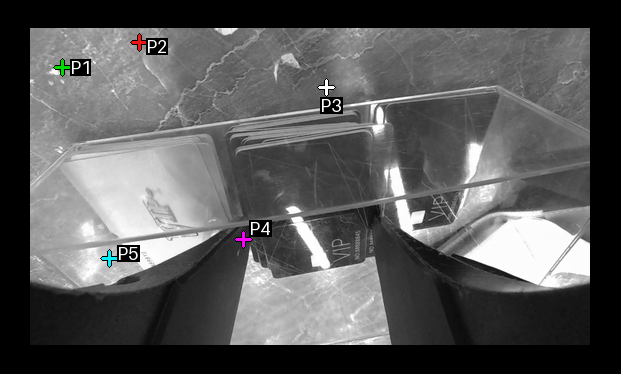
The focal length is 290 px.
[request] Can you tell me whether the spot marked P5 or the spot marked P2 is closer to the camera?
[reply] the spot marked P2
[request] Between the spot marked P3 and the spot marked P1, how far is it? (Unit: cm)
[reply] 9.7cm
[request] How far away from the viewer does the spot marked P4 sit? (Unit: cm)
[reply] 13.4cm
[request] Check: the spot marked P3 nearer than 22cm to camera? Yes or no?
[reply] yes
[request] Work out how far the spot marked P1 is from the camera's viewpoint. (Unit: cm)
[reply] 10.2cm
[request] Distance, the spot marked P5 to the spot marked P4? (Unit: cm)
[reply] 9.4cm
